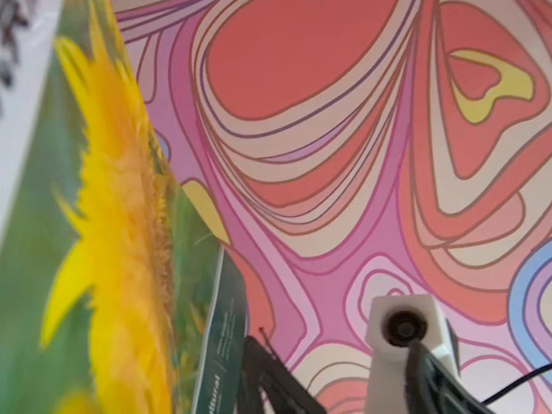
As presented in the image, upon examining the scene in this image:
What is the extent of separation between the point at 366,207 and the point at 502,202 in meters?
0.167

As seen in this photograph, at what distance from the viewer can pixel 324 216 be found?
0.580m

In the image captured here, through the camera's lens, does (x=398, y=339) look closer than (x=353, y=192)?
Yes

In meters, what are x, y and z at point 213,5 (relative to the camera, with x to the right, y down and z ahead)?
(-0.092, -0.264, 0.588)

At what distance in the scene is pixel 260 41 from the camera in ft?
1.946

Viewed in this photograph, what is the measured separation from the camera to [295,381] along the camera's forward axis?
0.610 ft

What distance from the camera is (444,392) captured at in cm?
15.4

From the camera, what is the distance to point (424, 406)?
0.470 feet

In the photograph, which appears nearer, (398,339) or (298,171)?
(398,339)

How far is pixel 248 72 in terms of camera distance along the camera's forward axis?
58.5 cm

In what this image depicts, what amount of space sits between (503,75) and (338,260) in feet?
1.020

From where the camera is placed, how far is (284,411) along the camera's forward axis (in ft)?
0.627

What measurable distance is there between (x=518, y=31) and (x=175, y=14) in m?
0.452

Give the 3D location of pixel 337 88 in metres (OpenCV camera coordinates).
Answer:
(0.072, -0.147, 0.603)

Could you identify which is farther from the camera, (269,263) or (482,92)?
(482,92)

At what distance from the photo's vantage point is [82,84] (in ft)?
0.209

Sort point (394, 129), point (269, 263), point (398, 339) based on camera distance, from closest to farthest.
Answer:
1. point (398, 339)
2. point (269, 263)
3. point (394, 129)

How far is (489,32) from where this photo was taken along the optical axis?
647mm

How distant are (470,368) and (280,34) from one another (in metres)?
0.472

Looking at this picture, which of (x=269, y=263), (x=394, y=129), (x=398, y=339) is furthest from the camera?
(x=394, y=129)

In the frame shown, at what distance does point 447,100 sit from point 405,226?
0.166 metres

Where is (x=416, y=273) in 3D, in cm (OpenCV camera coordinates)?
(16.7, 8.1, 59.2)

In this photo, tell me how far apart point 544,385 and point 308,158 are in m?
0.388
